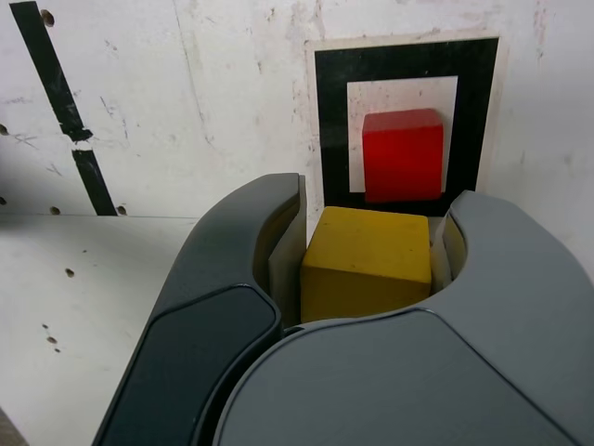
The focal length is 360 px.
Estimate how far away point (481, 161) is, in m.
0.22
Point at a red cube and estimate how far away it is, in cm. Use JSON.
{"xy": [403, 141], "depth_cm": 18.9}
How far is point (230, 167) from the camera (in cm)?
25.4
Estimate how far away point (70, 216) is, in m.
0.30
